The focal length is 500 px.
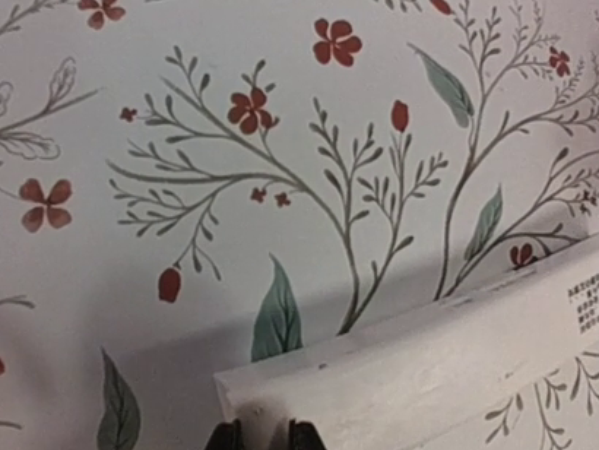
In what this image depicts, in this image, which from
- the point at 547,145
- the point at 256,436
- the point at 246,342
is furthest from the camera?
the point at 547,145

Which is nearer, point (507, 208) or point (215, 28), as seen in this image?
point (215, 28)

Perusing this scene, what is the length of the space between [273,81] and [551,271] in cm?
9.5

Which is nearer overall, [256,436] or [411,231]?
[256,436]

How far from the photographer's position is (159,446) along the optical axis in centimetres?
11.2

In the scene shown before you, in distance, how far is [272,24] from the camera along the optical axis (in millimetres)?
134

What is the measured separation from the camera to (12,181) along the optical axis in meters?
0.105

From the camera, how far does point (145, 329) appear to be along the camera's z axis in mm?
114

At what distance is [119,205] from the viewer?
115 millimetres

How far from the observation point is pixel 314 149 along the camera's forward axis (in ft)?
0.441

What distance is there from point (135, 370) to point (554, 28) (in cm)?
20.0

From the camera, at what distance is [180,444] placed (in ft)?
0.373

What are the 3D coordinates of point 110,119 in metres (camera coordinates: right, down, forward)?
(-0.047, -0.026, 0.116)

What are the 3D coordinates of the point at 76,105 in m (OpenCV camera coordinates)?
(-0.055, -0.029, 0.113)

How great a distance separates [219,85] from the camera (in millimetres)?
127

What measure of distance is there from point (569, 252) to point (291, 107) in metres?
0.103

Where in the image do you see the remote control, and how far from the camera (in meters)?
[444, 357], 0.113 meters

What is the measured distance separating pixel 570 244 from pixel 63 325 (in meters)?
0.169
